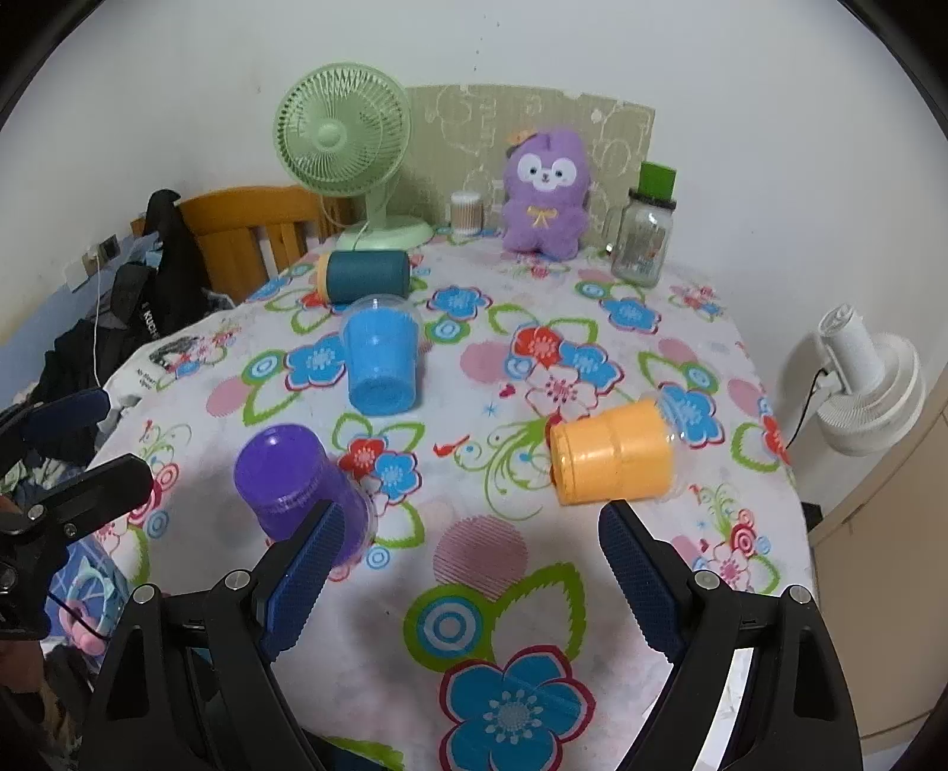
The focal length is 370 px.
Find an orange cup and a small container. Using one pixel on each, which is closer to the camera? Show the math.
Orange cup: at (617, 454), depth ≈ 20.4 cm
Small container: at (380, 325), depth ≈ 28.2 cm
Comparison: 20.4 < 28.2
Closer: orange cup
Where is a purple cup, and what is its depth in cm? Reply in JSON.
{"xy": [284, 472], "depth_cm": 16.3}
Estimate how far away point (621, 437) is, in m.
0.21
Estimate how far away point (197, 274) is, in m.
0.78
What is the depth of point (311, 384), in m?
0.33
